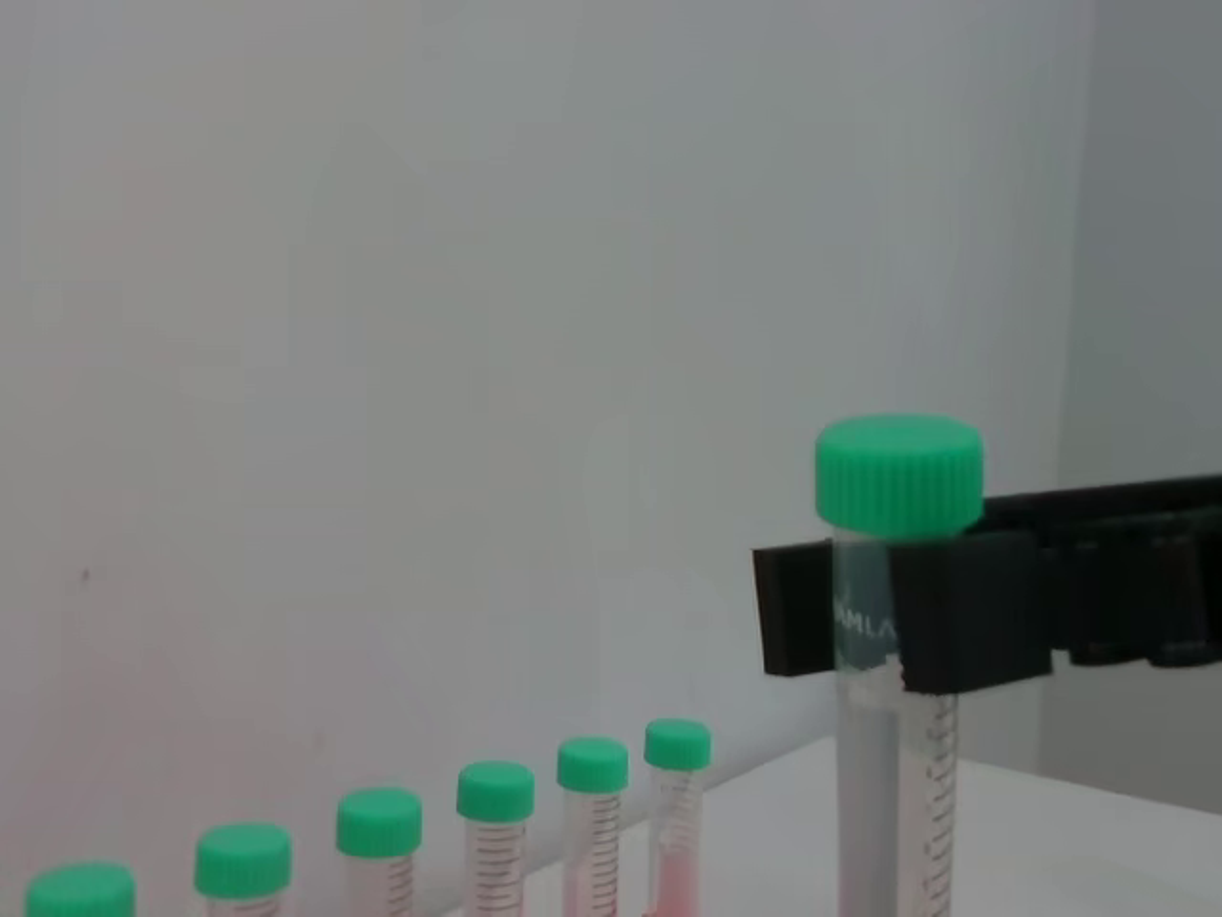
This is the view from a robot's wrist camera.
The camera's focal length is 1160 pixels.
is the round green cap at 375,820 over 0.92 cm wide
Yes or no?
yes
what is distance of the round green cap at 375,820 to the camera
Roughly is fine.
0.29 m
